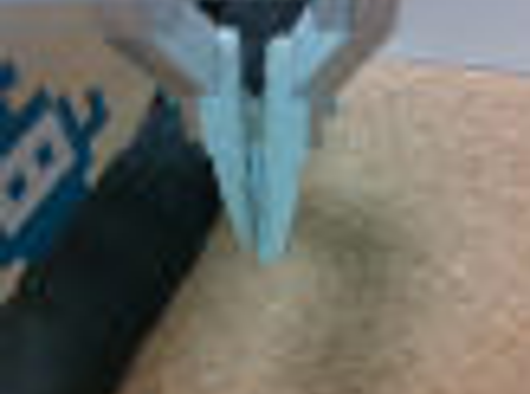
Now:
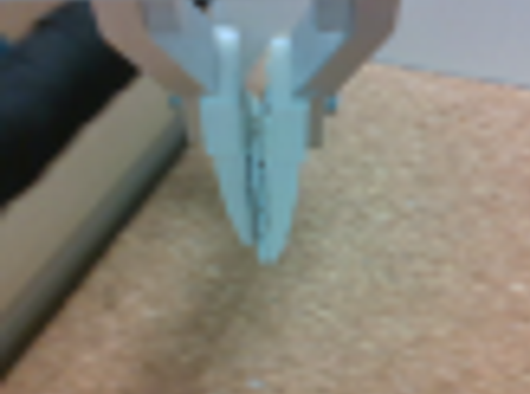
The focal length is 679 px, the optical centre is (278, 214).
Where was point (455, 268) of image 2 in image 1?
[405, 254]
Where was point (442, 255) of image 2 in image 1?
[393, 241]
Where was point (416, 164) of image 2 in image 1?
[372, 152]
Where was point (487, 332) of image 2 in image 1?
[432, 316]
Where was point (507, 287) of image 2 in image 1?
[453, 270]
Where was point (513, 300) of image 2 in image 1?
[458, 283]
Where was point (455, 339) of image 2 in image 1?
[401, 324]
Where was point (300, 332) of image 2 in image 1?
[255, 325]
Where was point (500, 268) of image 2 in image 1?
[448, 251]
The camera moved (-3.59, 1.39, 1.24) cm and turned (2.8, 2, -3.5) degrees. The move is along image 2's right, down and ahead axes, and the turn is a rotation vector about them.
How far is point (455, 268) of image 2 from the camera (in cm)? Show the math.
Match in image 1: (405, 254)
Lens distortion: small
With the camera's turn undone = (405, 254) rotated by (-2.8, -2, 3.5) degrees = (377, 294)
Disparity in x = 377 - 455 = -78 px
Pixels from centre = 377 - 278 = 99 px
Depth = (focal length * move right - pixels from centre * move ahead) / disparity = (679 * (-3.59) - 99 * 1.24) / (-78) = (-2437.61 - 122.76) / (-78) = -2560.37 / (-78) = 32.8 cm
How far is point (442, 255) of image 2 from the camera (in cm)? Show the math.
Match in image 1: (393, 241)
Lens distortion: small
With the camera's turn undone = (393, 241) rotated by (-2.8, -2, 3.5) degrees = (366, 280)
Disparity in x = 366 - 442 = -76 px
Pixels from centre = 366 - 278 = 88 px
Depth = (focal length * move right - pixels from centre * move ahead) / disparity = (679 * (-3.59) - 88 * 1.24) / (-76) = (-2437.61 - 109.12) / (-76) = -2546.73 / (-76) = 33.5 cm
